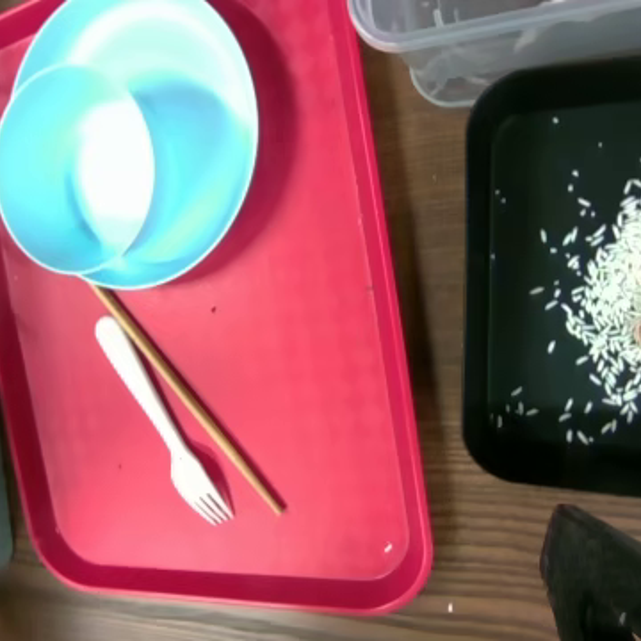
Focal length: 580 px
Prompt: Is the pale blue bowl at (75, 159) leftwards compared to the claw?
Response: yes

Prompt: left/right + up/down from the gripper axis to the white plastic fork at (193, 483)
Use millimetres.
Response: 48 millimeters left; 182 millimeters down

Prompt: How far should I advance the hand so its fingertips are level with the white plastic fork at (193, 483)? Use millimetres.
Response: 225 millimeters

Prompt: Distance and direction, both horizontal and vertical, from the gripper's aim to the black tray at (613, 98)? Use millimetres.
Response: 159 millimeters right; 54 millimeters up

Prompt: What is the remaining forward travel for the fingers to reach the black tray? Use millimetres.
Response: 211 millimeters

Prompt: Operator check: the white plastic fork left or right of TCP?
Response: left

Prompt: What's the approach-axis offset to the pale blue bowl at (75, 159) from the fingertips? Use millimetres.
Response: 317 millimeters

